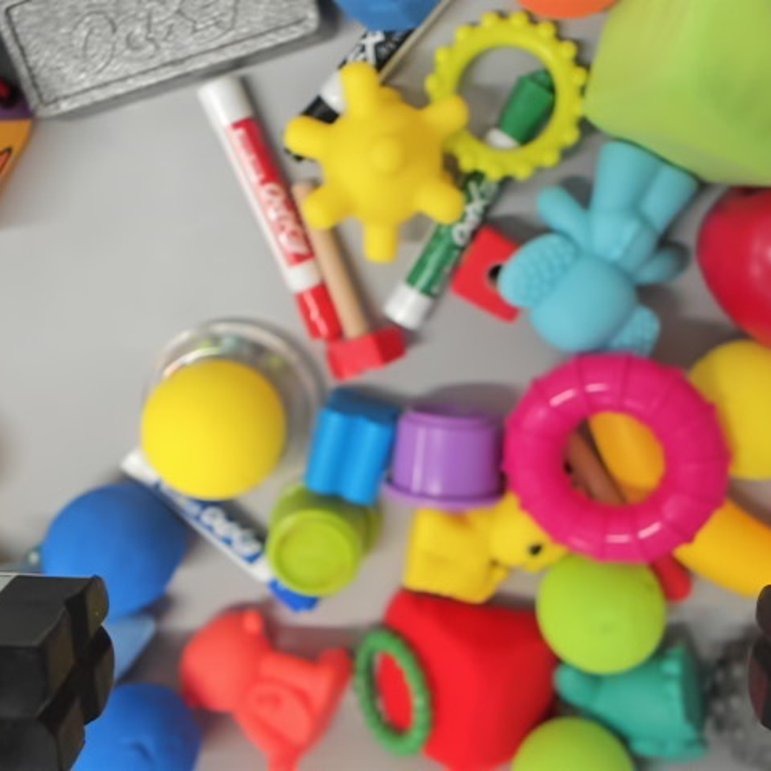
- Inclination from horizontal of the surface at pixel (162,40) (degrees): 0 degrees
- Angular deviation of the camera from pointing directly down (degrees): 19 degrees
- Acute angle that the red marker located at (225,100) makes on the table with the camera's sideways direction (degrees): 67 degrees
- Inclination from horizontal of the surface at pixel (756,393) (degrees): 29 degrees
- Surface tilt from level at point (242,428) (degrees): 44 degrees
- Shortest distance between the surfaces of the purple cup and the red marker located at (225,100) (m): 0.05 m
